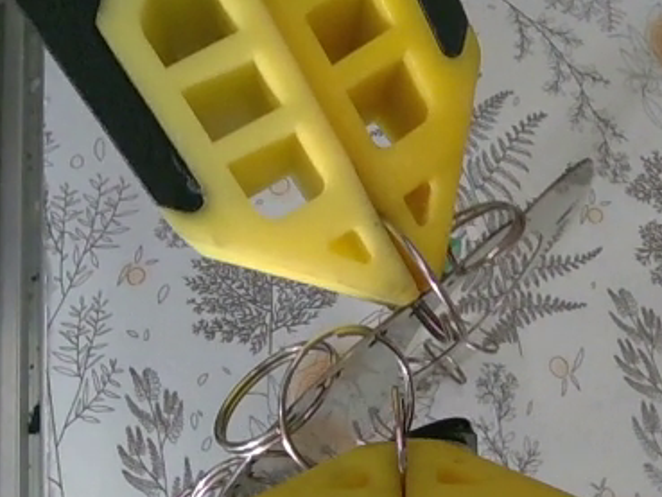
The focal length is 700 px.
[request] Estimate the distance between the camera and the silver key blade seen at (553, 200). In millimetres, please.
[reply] 314 mm
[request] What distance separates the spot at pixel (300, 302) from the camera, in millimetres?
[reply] 297 mm
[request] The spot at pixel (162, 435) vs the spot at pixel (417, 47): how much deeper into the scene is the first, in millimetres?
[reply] 181 mm
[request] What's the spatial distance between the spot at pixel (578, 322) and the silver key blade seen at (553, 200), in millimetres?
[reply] 58 mm
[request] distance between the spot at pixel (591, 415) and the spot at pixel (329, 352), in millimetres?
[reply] 109 mm
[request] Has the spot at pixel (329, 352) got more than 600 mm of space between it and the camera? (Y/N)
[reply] N
